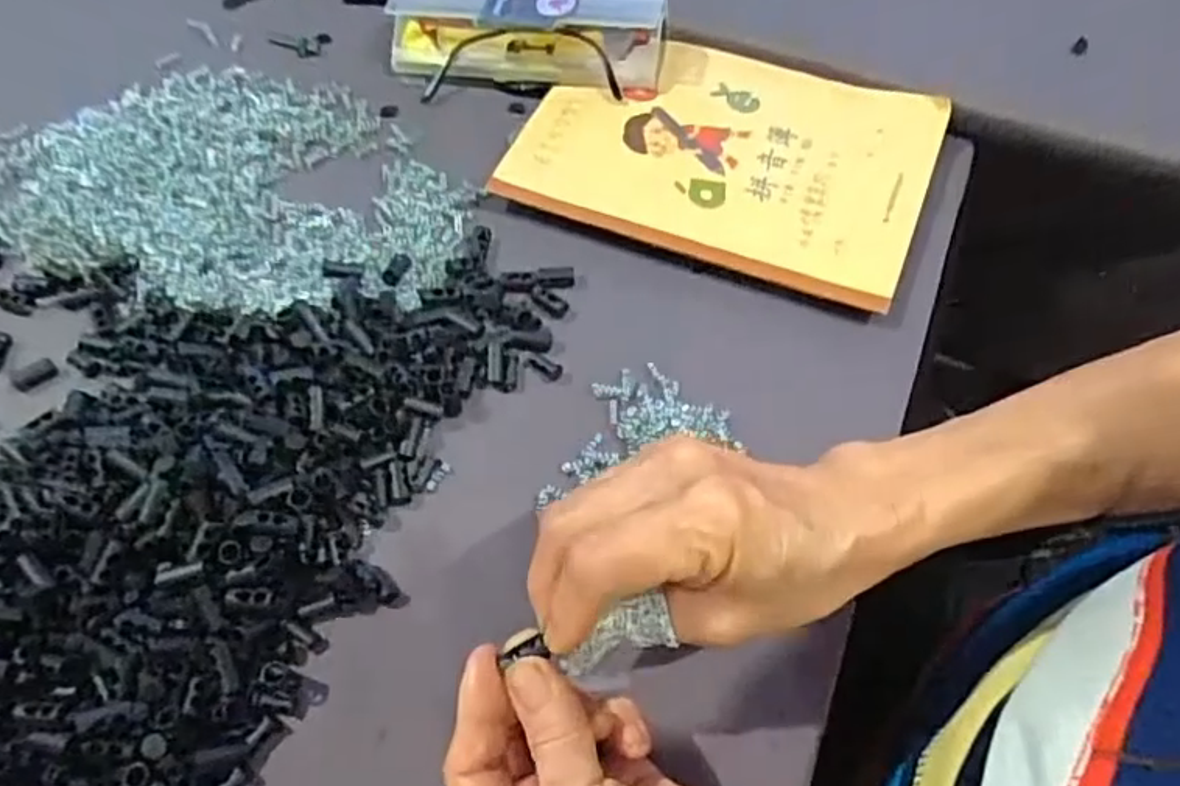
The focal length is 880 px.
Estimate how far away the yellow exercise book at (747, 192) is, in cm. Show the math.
Opposite edges: (543, 96), (922, 212)
Real span ~ 20.8 cm
Span in the image = sqrt((922 - 543)**2 + (212 - 96)**2) = 396 px
Distance = focal length * real span / span in the image = 880 * 20.8 / 396 = 46.2 cm
